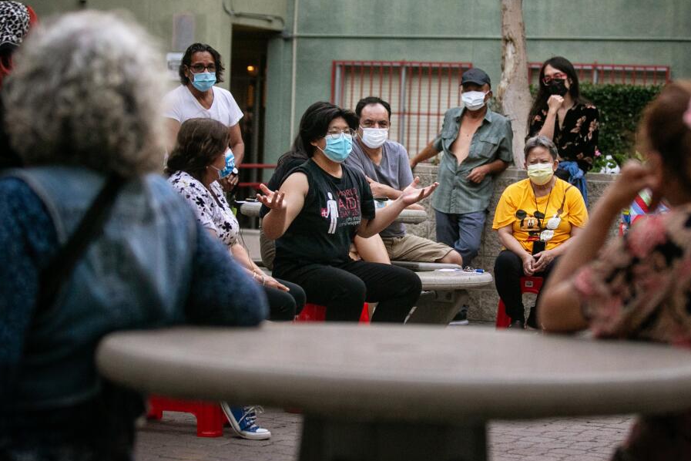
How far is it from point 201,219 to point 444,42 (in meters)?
13.6

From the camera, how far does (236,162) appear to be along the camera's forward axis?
30.4 ft

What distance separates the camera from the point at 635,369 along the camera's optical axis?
2.66 metres

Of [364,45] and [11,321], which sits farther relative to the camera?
[364,45]

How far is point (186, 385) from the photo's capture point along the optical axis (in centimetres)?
260

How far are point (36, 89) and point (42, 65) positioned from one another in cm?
5

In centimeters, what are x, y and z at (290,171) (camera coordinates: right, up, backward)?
(-31, 33, -746)

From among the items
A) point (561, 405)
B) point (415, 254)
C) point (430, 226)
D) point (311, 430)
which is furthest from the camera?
point (430, 226)

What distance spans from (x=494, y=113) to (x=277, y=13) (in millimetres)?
9994

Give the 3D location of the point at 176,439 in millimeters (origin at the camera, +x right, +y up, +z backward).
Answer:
(-822, -1020, -6498)

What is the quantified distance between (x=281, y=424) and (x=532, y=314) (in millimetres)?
3033

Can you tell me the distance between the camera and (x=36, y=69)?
9.46ft

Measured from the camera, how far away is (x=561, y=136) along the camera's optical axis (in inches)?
408

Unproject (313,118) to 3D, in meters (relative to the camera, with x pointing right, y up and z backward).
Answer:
(-0.18, 0.64, -7.61)

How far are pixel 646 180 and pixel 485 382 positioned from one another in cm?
93

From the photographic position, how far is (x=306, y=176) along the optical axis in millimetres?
7378

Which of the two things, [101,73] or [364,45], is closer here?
[101,73]

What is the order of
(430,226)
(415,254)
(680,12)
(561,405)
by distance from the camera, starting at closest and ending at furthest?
(561,405) → (415,254) → (430,226) → (680,12)

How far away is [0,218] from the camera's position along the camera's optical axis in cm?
271

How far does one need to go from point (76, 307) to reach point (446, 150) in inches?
322

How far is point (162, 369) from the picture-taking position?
8.62 ft

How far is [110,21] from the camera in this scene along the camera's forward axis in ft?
9.76

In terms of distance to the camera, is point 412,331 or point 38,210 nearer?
point 38,210
